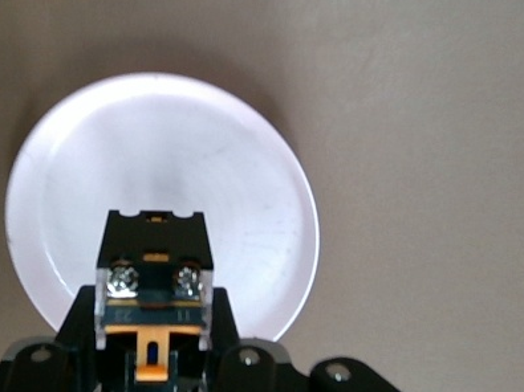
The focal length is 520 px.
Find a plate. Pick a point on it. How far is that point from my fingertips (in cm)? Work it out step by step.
Where the fingertips would meet: pixel (157, 318), depth ~ 16.4 cm
Plate: pixel (139, 142), depth ~ 30.3 cm
Forward = object depth - fingertip depth = 30.3 - 16.4 = 13.9 cm
Right of the fingertips ~ -2.0 cm
Down from the fingertips ~ -5.4 cm
Total distance = sqrt(forward**2 + right**2 + down**2) = sqrt(13.9**2 + (-2.0)**2 + (-5.4)**2) = 15.0 cm
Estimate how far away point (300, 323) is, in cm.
31.0
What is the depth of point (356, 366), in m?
0.112
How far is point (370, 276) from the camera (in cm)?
29.8
